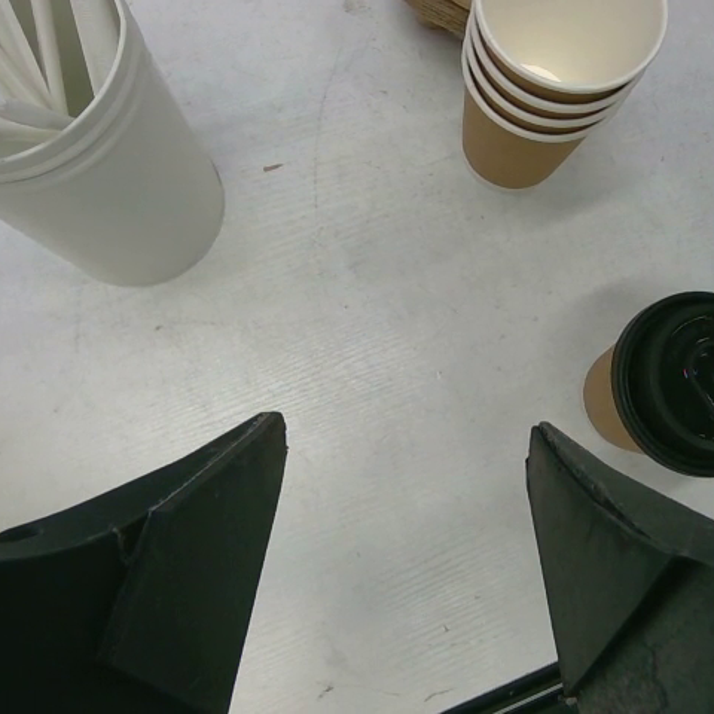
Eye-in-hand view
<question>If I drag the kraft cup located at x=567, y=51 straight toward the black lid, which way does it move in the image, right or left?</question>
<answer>right</answer>
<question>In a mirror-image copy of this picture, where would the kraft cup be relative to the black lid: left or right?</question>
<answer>right</answer>
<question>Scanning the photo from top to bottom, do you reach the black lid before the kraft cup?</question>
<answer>no</answer>
